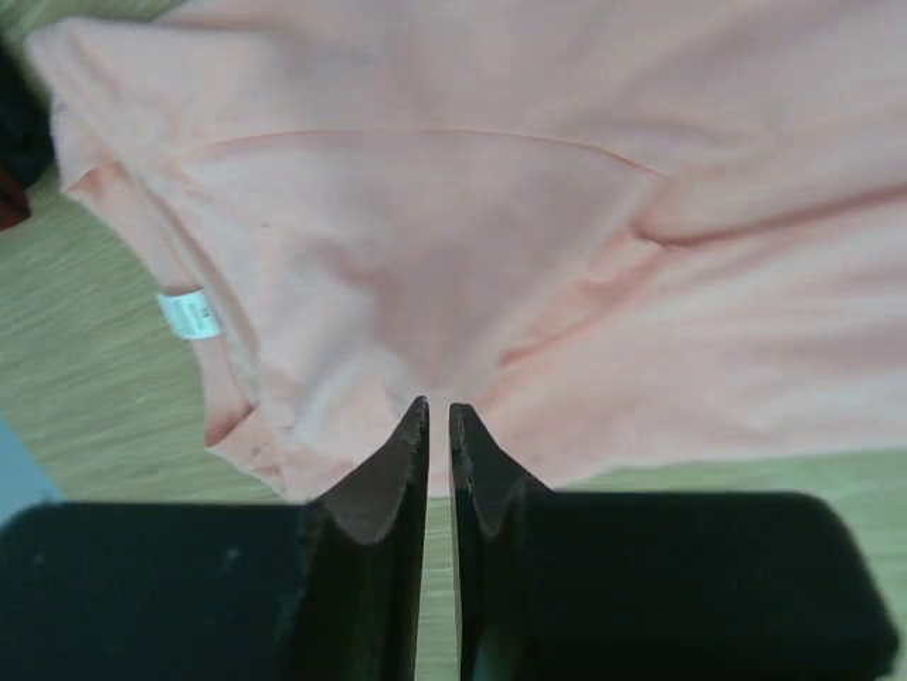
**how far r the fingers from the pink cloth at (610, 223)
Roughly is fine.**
roughly 106mm

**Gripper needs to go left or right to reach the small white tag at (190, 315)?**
left

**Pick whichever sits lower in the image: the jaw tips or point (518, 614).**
point (518, 614)

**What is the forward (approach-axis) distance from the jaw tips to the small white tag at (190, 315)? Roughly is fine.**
roughly 113mm

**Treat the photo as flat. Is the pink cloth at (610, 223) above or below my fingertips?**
above

